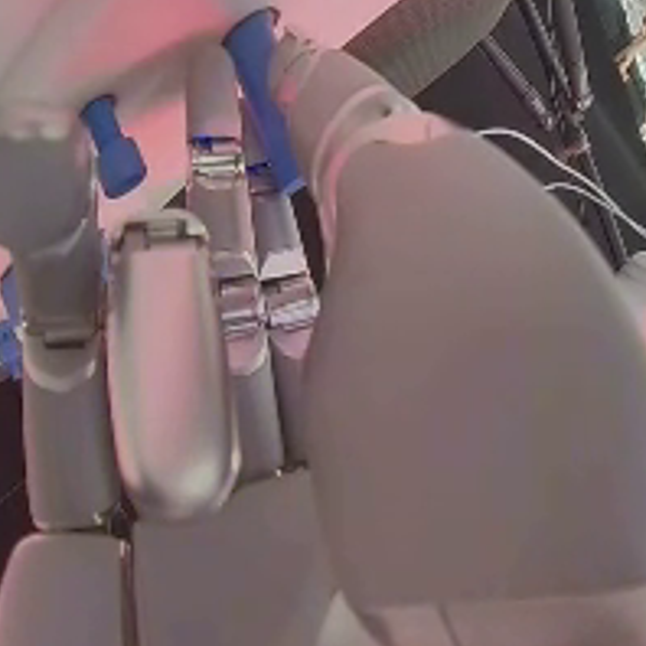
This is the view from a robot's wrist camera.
Q1. How far does the surface at (174, 63) sit from the surface at (474, 1)?
A1. 0.302 meters

Q2. Tell me if the surface at (265, 11) is farther away than the surface at (637, 288). (Y/N)
A2. N

Q3. Estimate depth: the surface at (174, 63).
A3. 0.116 meters

Q4. Report the depth value at the surface at (73, 89).
A4. 0.093 meters

Q5. Let me check the distance from the surface at (637, 288) to the surface at (265, 11).
A5. 0.413 meters

Q6. Depth of the surface at (474, 1) from the viewer?
A6. 0.312 meters

Q7. The surface at (73, 89) is how far from the surface at (311, 1)?
A7. 0.090 meters

Q8. What's the camera depth reading for the surface at (311, 1)?
A8. 0.141 meters

